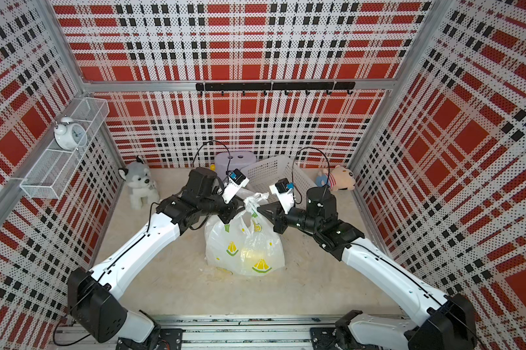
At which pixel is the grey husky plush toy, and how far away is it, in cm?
(143, 189), 101.4 cm
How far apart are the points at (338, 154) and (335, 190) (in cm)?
23.8
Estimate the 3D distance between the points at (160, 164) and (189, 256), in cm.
55.2
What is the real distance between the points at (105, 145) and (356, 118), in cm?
113.5
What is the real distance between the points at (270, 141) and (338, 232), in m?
0.70
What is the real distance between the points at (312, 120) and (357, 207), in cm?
45.1
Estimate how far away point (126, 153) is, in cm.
119.2
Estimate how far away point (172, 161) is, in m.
1.26
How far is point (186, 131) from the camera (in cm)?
111.0
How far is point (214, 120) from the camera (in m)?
1.07
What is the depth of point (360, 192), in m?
1.20
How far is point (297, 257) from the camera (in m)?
0.93
